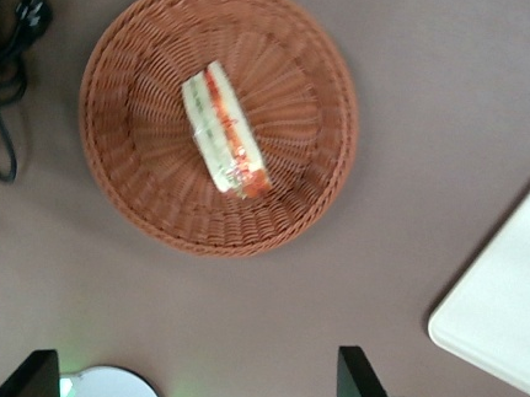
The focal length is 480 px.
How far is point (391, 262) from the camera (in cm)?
59.0
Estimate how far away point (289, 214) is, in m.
0.541
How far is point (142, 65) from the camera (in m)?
0.525
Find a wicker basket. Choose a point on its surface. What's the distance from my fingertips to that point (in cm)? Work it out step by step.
Where the fingertips would meet: at (224, 348), depth ≈ 16.3 cm
Wicker basket: at (128, 159), depth ≈ 55.1 cm
Forward = object depth − fingertip depth = 55.1 − 16.3 = 38.8 cm
Right of the fingertips ≈ -14.0 cm
Down from the fingertips ≈ -9.4 cm
Distance = √(forward² + right² + down²) = √(38.8² + (-14.0)² + (-9.4)²) = 42.3 cm
